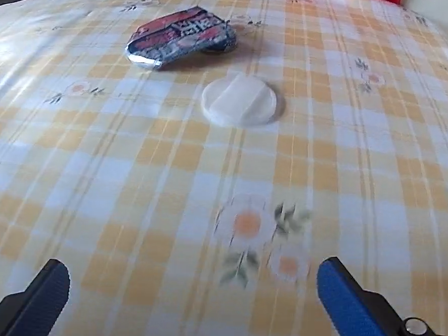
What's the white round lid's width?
0.074 m
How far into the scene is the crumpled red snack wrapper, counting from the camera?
0.301 m
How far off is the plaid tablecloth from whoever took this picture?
0.219 m
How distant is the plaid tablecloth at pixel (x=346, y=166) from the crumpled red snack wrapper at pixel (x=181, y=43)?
0.200 m
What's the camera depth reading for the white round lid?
0.261 m
